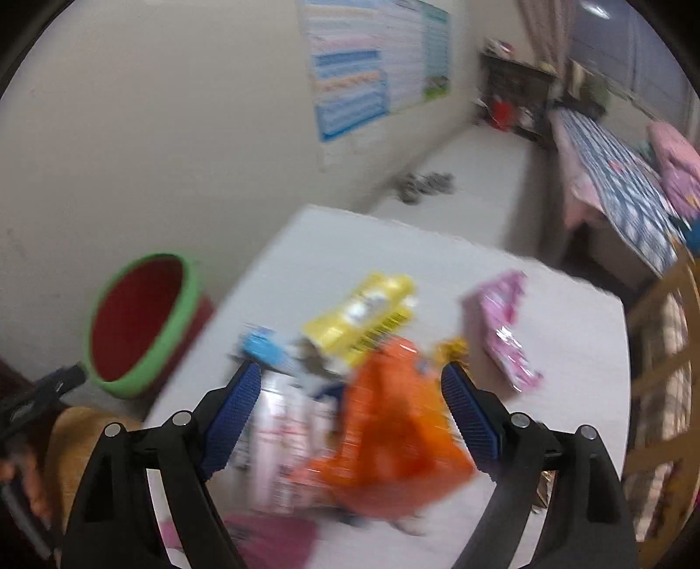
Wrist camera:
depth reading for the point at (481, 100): 5.6 feet.
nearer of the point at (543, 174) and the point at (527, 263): The point at (527, 263).
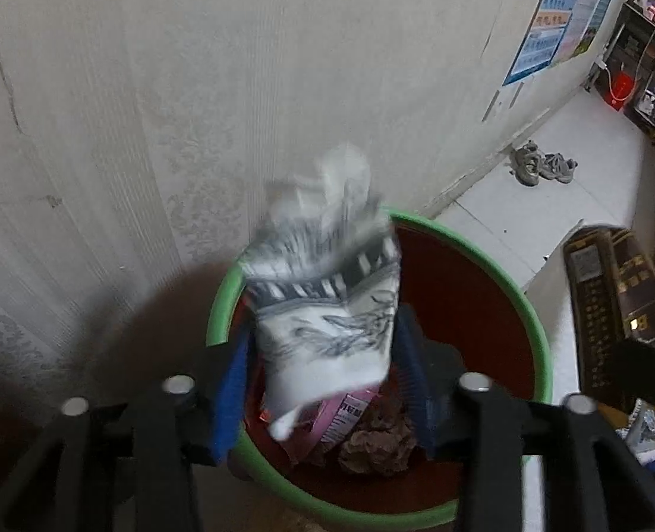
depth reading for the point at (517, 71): 2.2 feet.
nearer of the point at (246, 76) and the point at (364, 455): The point at (246, 76).
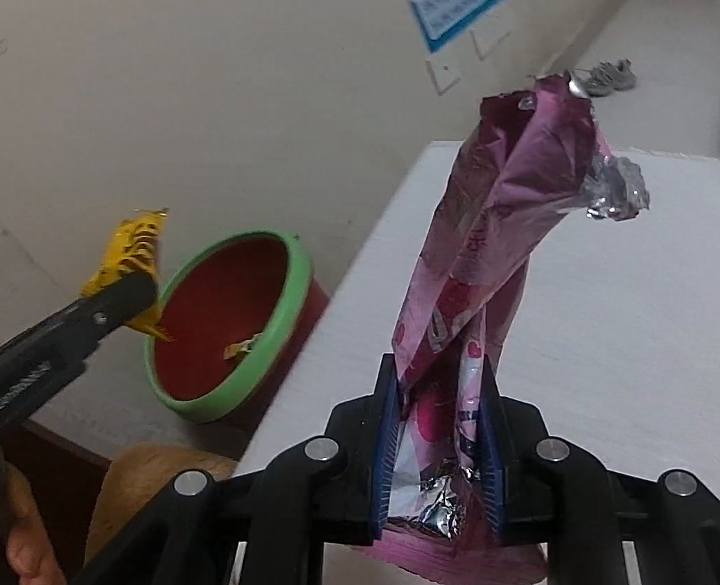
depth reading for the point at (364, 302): 1.3 feet.
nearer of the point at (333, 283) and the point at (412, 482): The point at (412, 482).
